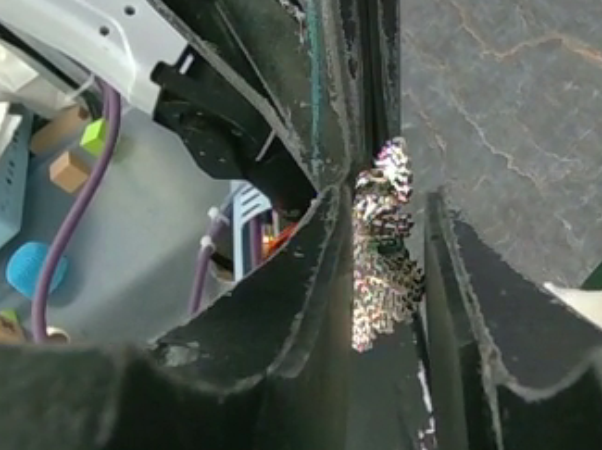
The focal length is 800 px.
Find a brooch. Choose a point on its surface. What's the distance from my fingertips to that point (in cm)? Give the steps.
Where the fingertips would meet: pixel (389, 200), depth ≈ 15.0 cm
Brooch: pixel (384, 258), depth ≈ 14.9 cm
Ahead = object depth - fingertip depth = 14.9 - 15.0 = -0.1 cm
Right of the fingertips ≈ -0.1 cm
Down from the fingertips ≈ 1.1 cm
Total distance = sqrt(ahead^2 + right^2 + down^2) = sqrt((-0.1)^2 + (-0.1)^2 + 1.1^2) = 1.1 cm
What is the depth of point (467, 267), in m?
0.102
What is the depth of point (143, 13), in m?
0.451
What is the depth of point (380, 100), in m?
0.157
